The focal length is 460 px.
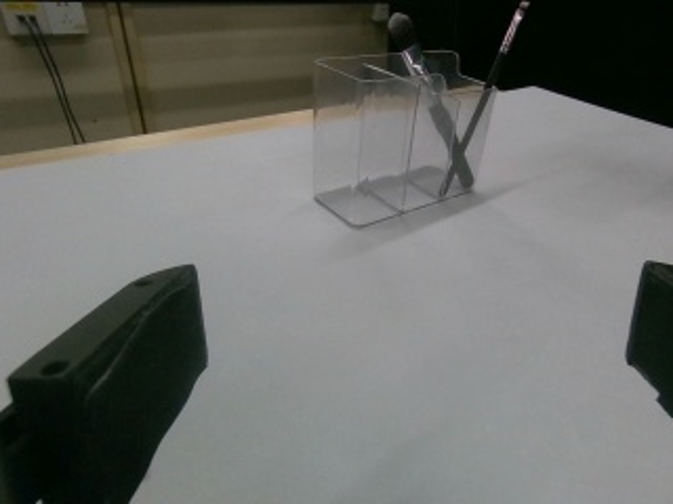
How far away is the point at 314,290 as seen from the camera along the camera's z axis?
0.856 feet

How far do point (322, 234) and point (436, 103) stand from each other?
0.114 metres

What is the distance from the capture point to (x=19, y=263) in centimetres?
27.4

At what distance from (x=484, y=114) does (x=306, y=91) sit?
151.8cm

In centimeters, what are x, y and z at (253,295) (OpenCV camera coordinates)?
(-4.5, 2.4, 25.6)

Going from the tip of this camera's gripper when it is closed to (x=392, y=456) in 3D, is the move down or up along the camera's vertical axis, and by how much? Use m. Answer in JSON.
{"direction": "down", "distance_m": 0.073}

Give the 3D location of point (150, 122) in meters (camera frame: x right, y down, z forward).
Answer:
(-0.578, -0.404, 1.470)

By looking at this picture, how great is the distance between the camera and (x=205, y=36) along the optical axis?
143.7 cm

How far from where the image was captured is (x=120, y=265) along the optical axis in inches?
10.79

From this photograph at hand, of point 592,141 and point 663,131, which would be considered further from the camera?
point 663,131

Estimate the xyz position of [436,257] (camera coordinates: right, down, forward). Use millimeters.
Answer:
(65, 3, 293)

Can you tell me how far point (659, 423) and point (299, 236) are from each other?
0.222 m

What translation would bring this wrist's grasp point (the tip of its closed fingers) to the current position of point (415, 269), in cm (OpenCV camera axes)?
(3.1, 0.3, 16.8)

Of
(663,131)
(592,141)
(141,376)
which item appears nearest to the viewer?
(141,376)

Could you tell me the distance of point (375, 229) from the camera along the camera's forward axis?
0.318 meters

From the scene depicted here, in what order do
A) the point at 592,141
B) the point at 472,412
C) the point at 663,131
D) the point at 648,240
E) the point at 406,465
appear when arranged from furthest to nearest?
the point at 663,131, the point at 592,141, the point at 648,240, the point at 472,412, the point at 406,465

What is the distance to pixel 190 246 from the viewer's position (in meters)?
0.293

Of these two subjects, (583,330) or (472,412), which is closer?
(472,412)

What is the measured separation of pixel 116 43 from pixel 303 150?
3.765 feet

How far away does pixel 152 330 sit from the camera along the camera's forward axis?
7.4 centimetres

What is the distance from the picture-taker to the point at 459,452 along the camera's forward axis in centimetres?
17.9

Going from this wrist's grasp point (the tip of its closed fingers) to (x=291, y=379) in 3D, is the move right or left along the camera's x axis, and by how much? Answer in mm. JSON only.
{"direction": "left", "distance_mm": 38}

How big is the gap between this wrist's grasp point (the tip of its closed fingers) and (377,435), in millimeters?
99

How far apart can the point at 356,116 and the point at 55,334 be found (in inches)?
7.73

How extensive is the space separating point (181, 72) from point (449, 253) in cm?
139.7

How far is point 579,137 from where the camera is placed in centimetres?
50.1

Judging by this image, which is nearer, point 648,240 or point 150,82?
point 648,240
